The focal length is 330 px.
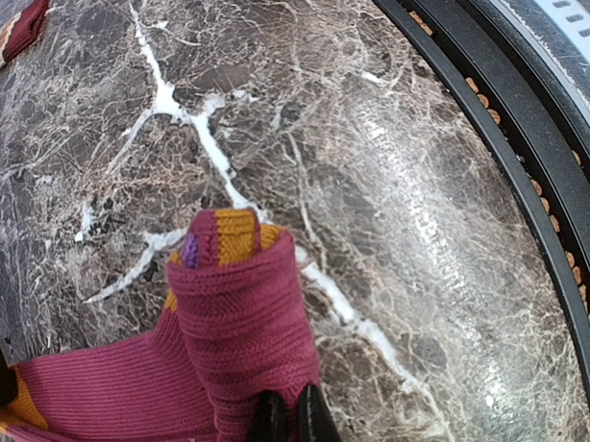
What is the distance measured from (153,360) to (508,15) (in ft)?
0.73

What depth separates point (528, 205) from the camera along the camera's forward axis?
104mm

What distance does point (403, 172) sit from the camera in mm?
115

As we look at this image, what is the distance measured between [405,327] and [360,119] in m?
0.08

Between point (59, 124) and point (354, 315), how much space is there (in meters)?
0.18

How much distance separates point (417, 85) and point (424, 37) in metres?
0.03

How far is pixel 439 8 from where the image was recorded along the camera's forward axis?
0.420ft

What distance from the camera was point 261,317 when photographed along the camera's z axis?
8.4cm

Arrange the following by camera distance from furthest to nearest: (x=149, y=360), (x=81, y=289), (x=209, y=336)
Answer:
1. (x=81, y=289)
2. (x=149, y=360)
3. (x=209, y=336)

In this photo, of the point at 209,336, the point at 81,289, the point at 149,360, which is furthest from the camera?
the point at 81,289

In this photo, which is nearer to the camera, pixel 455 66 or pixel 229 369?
pixel 229 369

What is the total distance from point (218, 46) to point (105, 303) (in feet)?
0.42

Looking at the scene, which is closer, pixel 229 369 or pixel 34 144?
pixel 229 369

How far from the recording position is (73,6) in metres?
0.18

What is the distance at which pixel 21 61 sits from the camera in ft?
0.60

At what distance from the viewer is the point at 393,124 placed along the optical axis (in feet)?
0.39

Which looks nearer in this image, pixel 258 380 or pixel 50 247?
pixel 258 380

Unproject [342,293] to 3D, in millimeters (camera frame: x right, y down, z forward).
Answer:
(16, 25, 110)

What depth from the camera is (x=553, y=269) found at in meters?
0.10

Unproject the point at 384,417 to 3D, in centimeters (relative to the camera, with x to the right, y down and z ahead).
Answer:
(3.2, 6.8, 9.8)

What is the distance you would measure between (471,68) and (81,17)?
0.838 ft

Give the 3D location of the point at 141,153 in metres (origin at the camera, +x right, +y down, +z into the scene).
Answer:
(-0.069, -0.031, 0.135)

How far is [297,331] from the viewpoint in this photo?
8.9 cm
